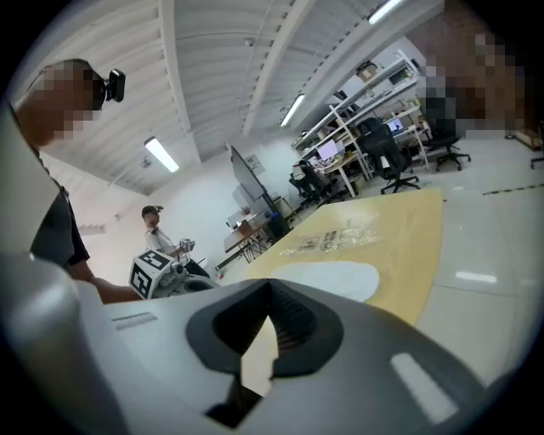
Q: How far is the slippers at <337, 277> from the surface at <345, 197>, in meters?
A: 2.74m
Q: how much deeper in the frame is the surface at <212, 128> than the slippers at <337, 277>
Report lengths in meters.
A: 2.11m
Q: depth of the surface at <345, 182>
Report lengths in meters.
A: 2.26m
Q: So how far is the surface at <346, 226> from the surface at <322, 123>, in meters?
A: 3.52m
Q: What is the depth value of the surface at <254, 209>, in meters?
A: 2.59m
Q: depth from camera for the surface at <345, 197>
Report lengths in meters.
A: 2.51m
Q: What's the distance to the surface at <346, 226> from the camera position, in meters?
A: 0.42m
